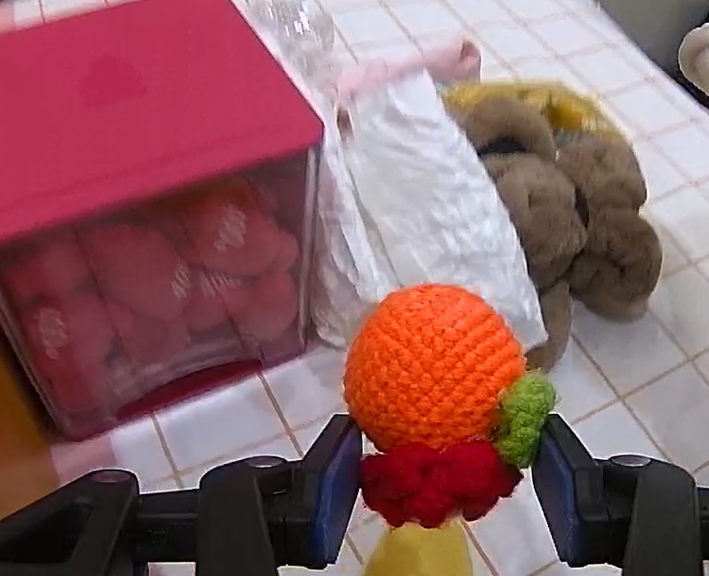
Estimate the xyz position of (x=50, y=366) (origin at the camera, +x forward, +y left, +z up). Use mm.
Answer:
(236, 109, -28)

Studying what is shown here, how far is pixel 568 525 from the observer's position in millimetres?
98

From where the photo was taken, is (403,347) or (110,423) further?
(110,423)

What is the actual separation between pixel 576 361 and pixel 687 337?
0.222ft

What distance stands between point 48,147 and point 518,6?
0.437 m

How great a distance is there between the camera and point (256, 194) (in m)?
0.231

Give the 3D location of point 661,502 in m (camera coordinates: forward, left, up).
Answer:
(0.085, -0.040, -0.029)

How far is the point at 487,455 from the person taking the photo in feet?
0.424

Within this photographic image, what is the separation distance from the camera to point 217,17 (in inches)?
10.19

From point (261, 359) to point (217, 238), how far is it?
0.255 ft

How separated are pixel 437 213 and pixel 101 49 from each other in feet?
0.472

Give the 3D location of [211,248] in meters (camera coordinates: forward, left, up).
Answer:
(0.240, 0.049, 0.013)

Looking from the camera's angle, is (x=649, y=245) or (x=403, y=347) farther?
(x=649, y=245)

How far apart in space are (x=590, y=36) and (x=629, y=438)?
1.142 feet

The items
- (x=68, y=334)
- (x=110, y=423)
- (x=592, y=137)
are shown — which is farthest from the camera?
(x=592, y=137)

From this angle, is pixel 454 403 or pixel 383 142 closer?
pixel 454 403

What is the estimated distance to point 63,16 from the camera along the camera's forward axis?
0.828ft

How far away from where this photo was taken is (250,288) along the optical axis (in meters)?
0.263

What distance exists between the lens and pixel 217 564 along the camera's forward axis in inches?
2.98

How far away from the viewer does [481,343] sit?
0.136m

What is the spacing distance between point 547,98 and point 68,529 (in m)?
0.342

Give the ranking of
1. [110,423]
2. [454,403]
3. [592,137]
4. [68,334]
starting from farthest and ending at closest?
[592,137], [110,423], [68,334], [454,403]

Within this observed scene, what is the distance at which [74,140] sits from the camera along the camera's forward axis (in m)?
0.208
